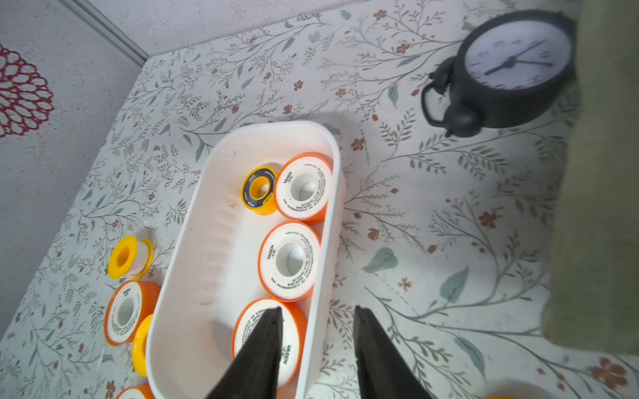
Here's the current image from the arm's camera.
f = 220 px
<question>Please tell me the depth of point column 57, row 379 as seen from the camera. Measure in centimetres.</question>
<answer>around 33.2 cm</answer>
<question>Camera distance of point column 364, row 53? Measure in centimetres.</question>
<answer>around 30.8 cm</answer>
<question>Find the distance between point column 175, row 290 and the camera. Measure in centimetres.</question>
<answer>around 22.6 cm</answer>
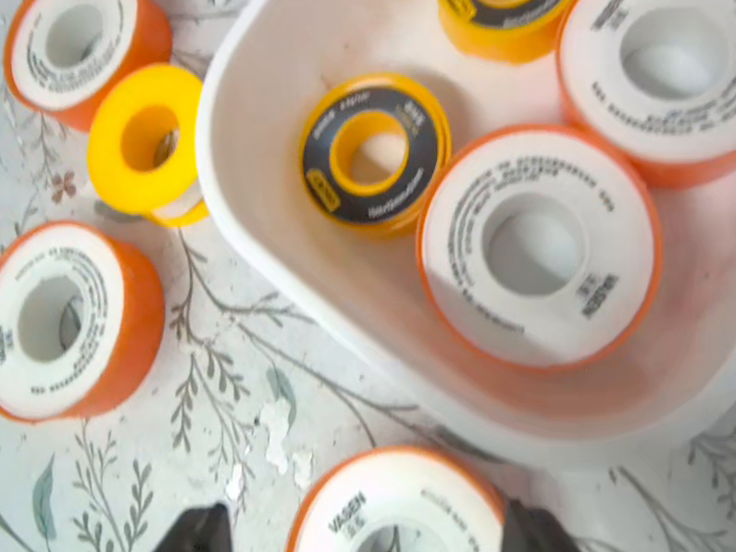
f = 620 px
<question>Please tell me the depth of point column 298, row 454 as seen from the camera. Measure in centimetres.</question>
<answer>around 22.9 cm</answer>
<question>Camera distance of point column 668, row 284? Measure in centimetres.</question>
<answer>around 20.0 cm</answer>
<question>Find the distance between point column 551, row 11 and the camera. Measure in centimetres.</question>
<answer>around 20.7 cm</answer>
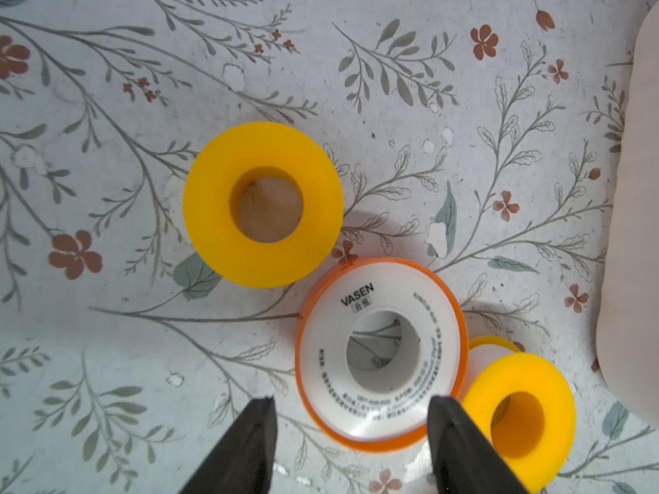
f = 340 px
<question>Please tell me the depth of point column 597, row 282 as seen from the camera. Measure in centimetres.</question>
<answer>around 16.7 cm</answer>
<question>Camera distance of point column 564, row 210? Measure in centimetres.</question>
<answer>around 16.4 cm</answer>
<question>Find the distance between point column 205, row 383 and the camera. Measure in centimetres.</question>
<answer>around 15.0 cm</answer>
